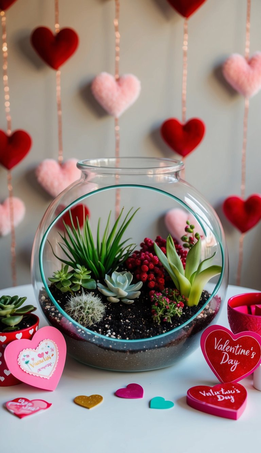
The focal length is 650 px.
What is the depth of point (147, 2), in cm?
125.0
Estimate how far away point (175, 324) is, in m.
0.696
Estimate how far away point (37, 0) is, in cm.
123.0
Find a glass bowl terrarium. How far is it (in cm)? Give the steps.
Pixel: (129, 264)
Endpoints: (126, 157), (133, 369)
Apparent span = √((133 − 126)² + (369 − 157)²) = 212 px
True span ≈ 24.1 cm
Depth = focal length × true span ÷ apparent span = 650 × 24.1 ÷ 212 = 73.9 cm
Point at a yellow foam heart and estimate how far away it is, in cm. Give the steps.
Pixel: (88, 401)
Endpoints: (74, 401), (102, 400)
Apparent span = √((102 − 74)² + (401 − 400)²) = 28 px
True span ≈ 2.8 cm
Depth = focal length × true span ÷ apparent span = 650 × 2.8 ÷ 28 = 65.0 cm
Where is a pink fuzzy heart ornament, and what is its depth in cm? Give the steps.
Pixel: (115, 92)
Endpoints: (92, 91), (139, 93)
Apparent span = √((139 − 92)² + (93 − 91)²) = 47 px
True span ≈ 9.2 cm
Depth = focal length × true span ÷ apparent span = 650 × 9.2 ÷ 47 = 127.2 cm
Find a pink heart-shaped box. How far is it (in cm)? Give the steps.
Pixel: (35, 363)
Endpoints: (12, 373), (65, 343)
Apparent span = √((65 − 12)² + (373 − 343)²) = 61 px
True span ≈ 6.4 cm
Depth = focal length × true span ÷ apparent span = 650 × 6.4 ÷ 61 = 68.2 cm
